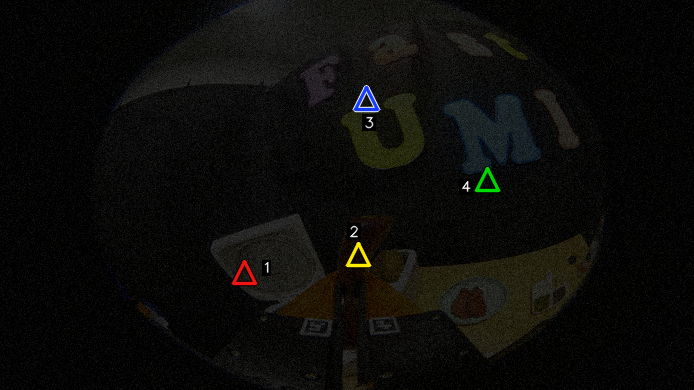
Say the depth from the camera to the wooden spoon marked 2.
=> 9.8 centimetres
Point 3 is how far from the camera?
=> 64.5 centimetres
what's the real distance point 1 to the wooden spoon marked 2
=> 37.5 centimetres
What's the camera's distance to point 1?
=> 32.3 centimetres
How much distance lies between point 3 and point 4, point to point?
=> 61.6 centimetres
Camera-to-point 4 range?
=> 47.9 centimetres
